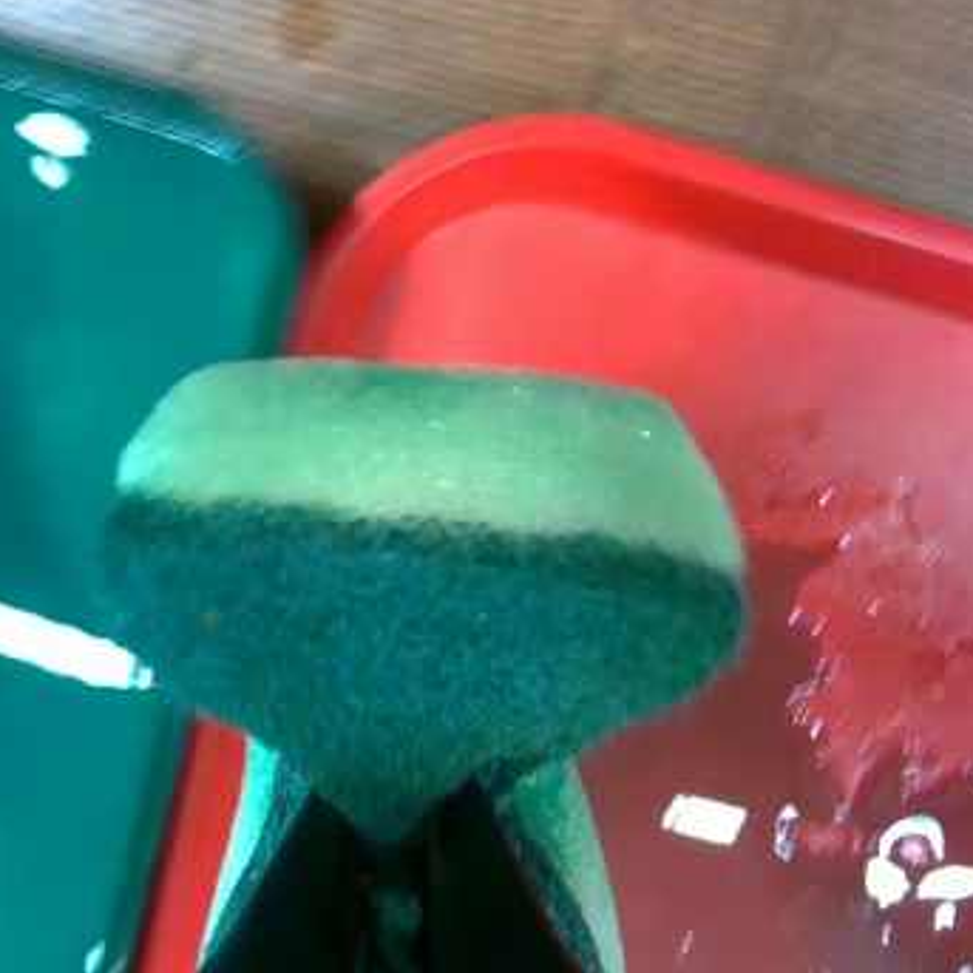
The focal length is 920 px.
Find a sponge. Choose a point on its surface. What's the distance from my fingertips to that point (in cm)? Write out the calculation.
Where the fingertips would meet: pixel (393, 816), depth ≈ 9.5 cm
Sponge: pixel (421, 548), depth ≈ 7.1 cm
Ahead = object depth − fingertip depth = 7.1 − 9.5 = -2.4 cm
Right of the fingertips ≈ 0.2 cm
Down from the fingertips ≈ -2.9 cm
Straight-line distance = √(ahead² + right² + down²) = √((-2.4)² + 0.2² + (-2.9)²) = 3.8 cm
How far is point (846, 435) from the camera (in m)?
0.191
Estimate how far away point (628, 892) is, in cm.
23.4
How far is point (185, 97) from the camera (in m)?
0.170
